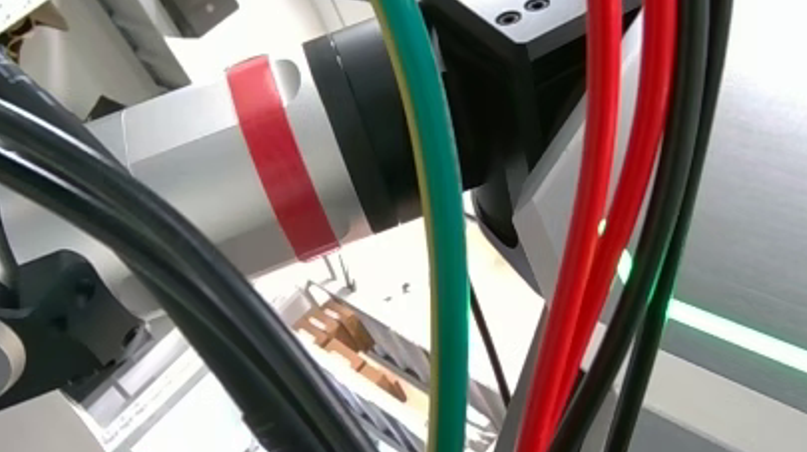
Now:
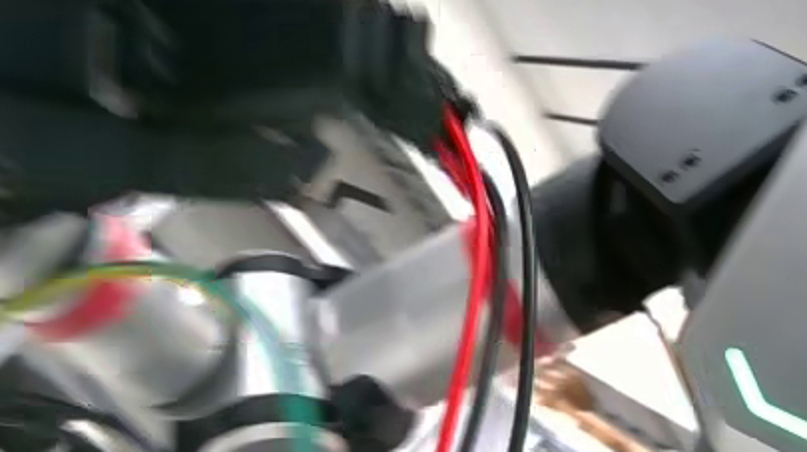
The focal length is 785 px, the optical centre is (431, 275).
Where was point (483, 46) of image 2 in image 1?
out of view
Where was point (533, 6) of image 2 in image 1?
out of view
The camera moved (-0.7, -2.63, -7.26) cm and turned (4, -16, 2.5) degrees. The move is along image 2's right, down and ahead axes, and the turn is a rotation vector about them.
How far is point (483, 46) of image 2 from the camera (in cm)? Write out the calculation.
Match in image 1: out of view, so can't triangulate
Depth by eye ≈ 332.2 cm
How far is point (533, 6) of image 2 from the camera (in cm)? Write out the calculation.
Match in image 1: out of view, so can't triangulate
Depth by eye ≈ 311.3 cm
